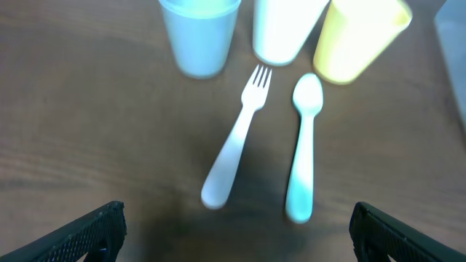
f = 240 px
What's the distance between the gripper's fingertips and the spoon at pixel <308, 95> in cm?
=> 19.4cm.
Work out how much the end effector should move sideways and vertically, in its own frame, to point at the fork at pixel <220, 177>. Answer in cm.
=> Left 1.1cm, then down 5.2cm.
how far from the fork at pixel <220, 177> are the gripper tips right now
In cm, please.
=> 10.6cm.
